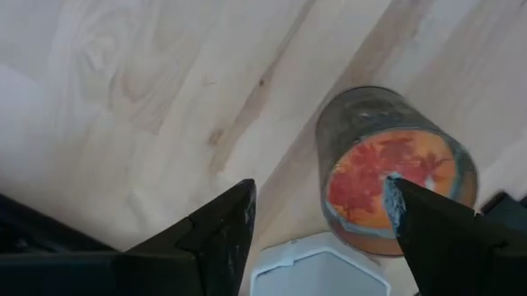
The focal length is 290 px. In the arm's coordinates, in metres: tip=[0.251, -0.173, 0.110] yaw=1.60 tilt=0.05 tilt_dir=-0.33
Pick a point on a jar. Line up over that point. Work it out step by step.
Jar: at (370, 165)
Going straight down, the gripper lands at: (308, 99)
Error right in the picture ~ 0.029 m
Error up in the picture ~ -0.009 m
Picture right, in the arm's axes = (cos(yaw), sin(yaw)) = (cos(1.60), sin(1.60)) = (-0.029, 1.000)
Picture up, in the arm's axes = (-sin(yaw), cos(yaw)) = (-1.000, -0.029)
Move = error right * picture right + error up * picture up = 0.029 * (-0.029, 1.000) + (-0.009) * (-1.000, -0.029) = (0.008, 0.029) m
Goal = tip + move = (0.251, -0.173) + (0.008, 0.029) = (0.259, -0.144) m
Length of the move = sqrt(0.008**2 + 0.029**2) = 0.030 m
Lined up already (within 0.02 m)? 0.030 >= 0.02, so no
